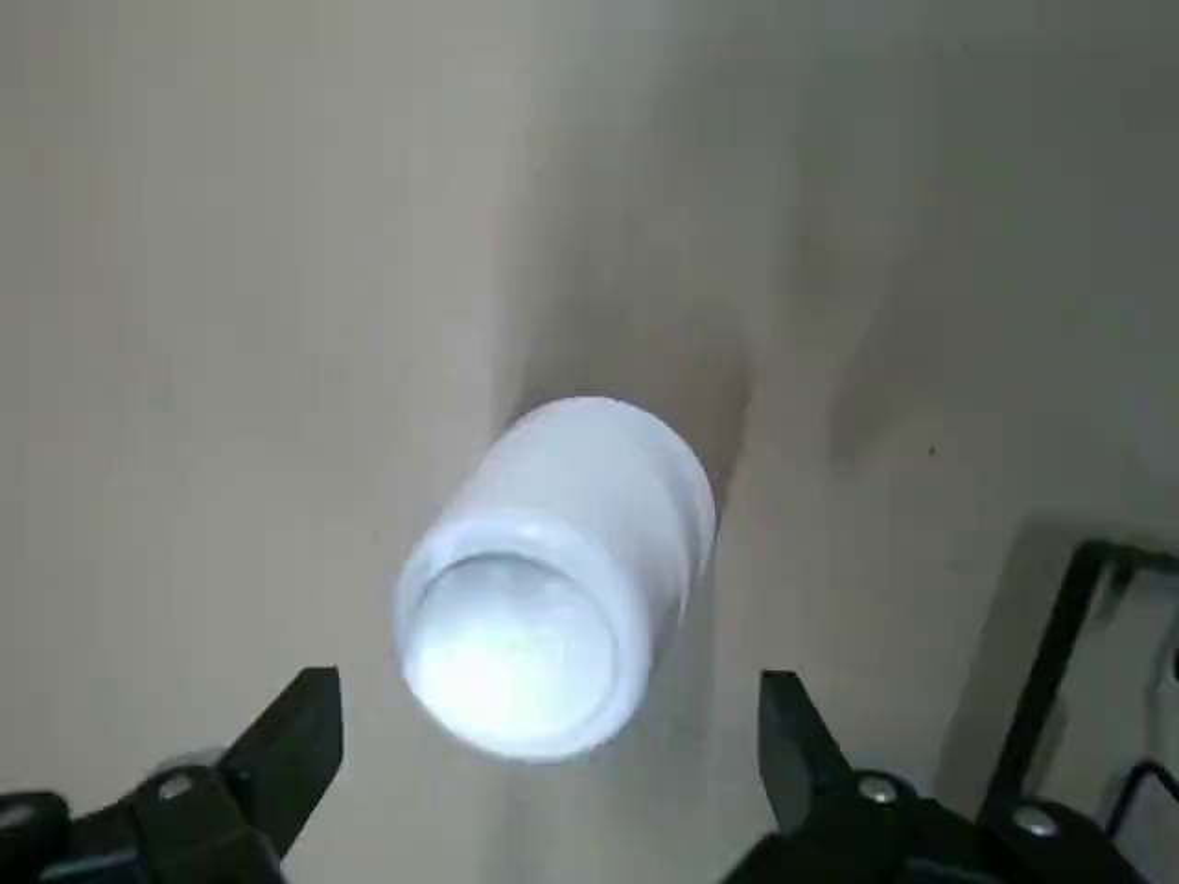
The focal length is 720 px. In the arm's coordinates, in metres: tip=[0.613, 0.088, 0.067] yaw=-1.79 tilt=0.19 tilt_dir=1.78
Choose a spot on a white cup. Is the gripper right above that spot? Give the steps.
White cup: pixel (555, 573)
Where the gripper would land: (554, 683)
Offset right in the image ≈ 0.004 m
Offset up in the image ≈ 0.032 m
Image right, in the arm's axes = (cos(yaw), sin(yaw)) = (cos(-1.79), sin(-1.79)) = (-0.217, -0.976)
Image up, in the arm's axes = (-sin(yaw), cos(yaw)) = (0.976, -0.217)
Move = offset right × image right + offset up × image up = 0.004 × (-0.217, -0.976) + 0.032 × (0.976, -0.217) = (0.030, -0.011) m
Goal = tip + move = (0.613, 0.088) + (0.030, -0.011) = (0.643, 0.077) m
Length of the move = √(0.030² + (-0.011)²) = 0.032 m
Lined up (within 0.02 m)? 0.032 ≥ 0.02, so no
